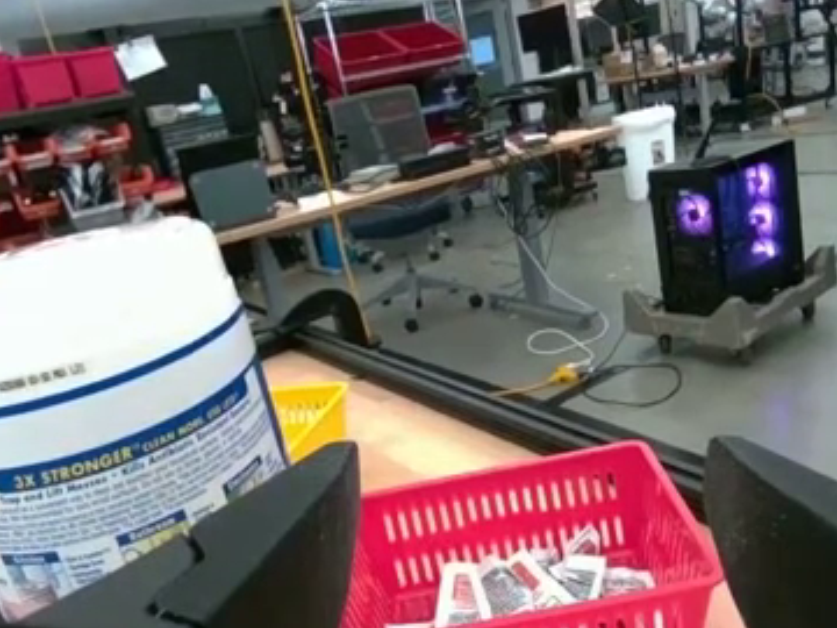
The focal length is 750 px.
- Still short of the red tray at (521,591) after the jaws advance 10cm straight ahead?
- yes
